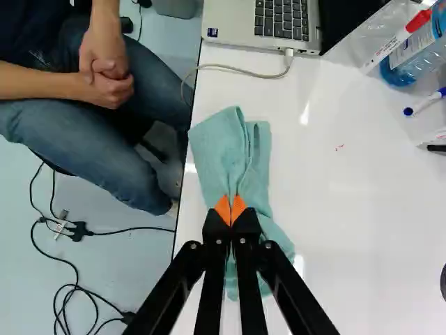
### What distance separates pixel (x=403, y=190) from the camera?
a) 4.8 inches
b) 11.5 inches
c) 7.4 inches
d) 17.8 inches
b)

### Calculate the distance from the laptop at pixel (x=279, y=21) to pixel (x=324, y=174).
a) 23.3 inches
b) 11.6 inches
b)

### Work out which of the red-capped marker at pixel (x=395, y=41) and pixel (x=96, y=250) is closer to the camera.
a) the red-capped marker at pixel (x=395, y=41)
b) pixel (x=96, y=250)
a)

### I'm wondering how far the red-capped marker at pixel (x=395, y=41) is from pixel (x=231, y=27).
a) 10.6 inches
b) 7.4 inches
a)

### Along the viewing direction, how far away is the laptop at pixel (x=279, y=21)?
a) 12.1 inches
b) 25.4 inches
a)

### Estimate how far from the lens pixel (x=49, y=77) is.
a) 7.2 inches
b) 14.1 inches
b)

